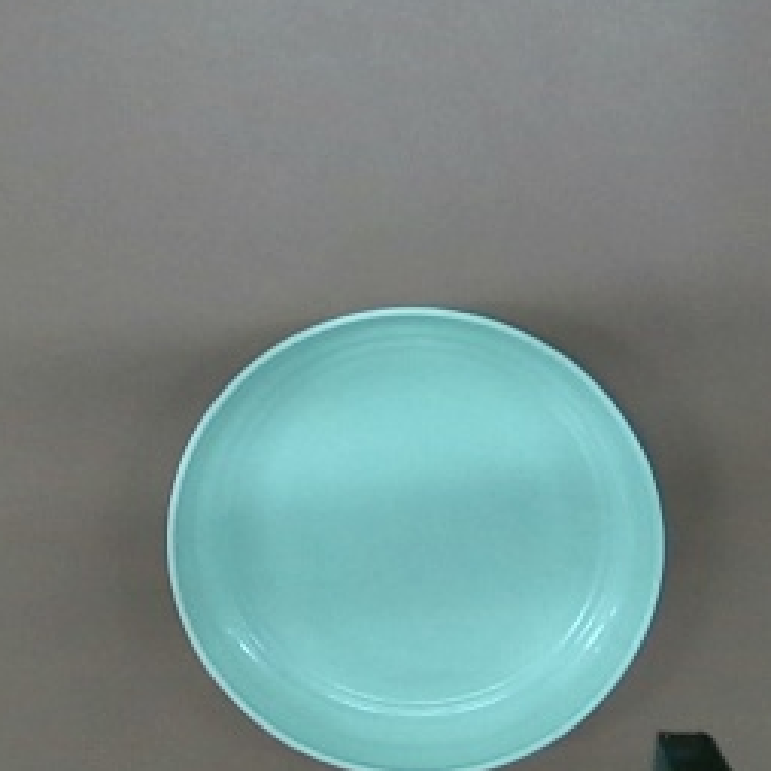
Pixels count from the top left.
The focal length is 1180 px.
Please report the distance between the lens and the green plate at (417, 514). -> about 487 mm
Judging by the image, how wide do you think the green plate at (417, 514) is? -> about 194 mm
